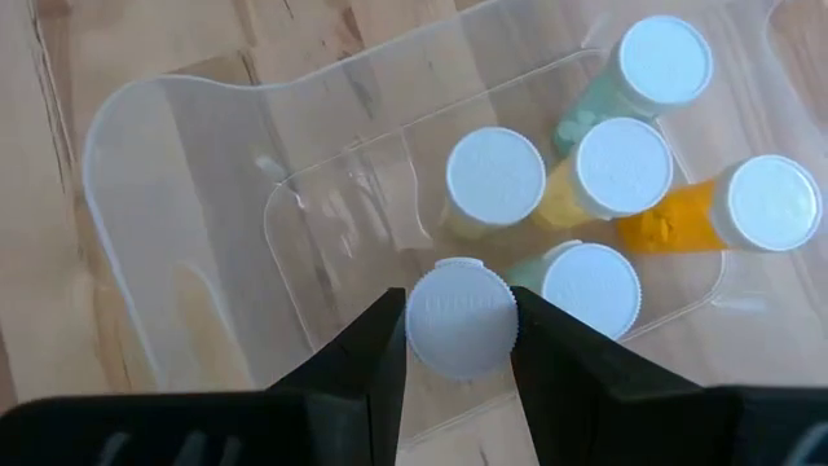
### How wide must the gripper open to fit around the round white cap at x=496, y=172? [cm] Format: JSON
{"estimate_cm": 2.5}

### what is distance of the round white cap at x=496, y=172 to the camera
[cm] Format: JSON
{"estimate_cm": 10.8}

